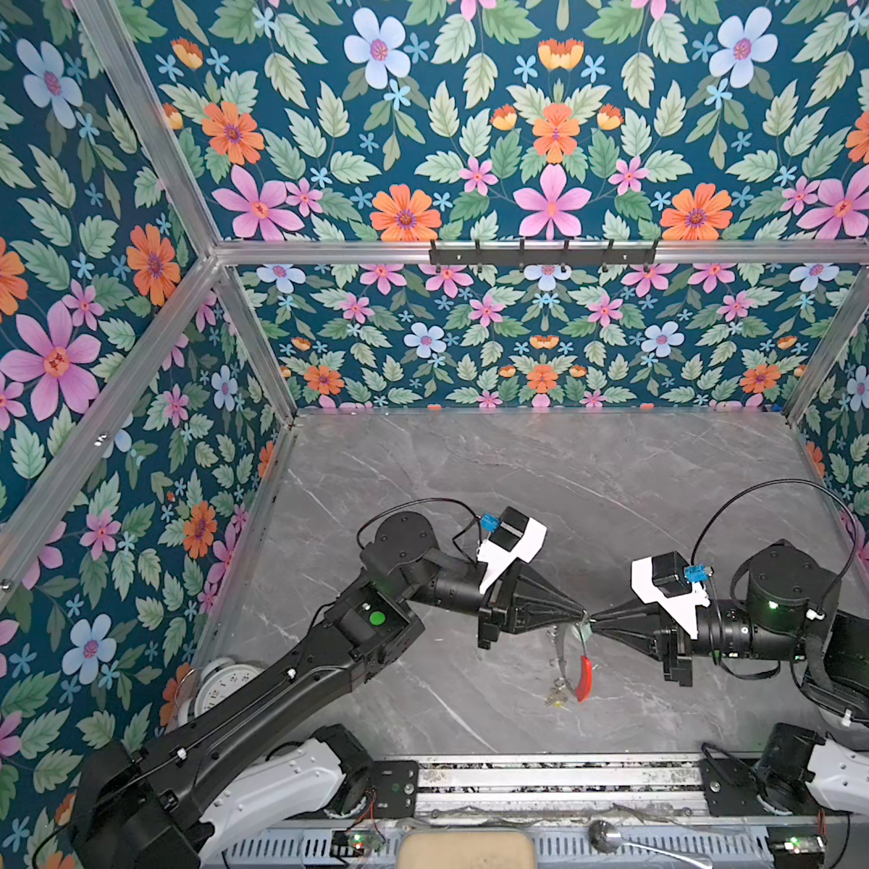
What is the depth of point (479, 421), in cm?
121.1
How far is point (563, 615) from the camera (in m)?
0.560
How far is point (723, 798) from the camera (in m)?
0.746
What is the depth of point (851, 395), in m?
1.075
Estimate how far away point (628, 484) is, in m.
1.101
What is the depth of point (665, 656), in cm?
54.3
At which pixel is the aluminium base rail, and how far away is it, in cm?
(675, 787), 76.5 cm
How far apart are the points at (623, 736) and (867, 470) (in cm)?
69.5
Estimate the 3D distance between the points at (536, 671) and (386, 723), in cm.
24.7
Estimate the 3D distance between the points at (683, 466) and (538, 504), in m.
0.326
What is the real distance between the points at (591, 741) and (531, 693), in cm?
11.3
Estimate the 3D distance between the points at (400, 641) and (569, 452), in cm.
68.9
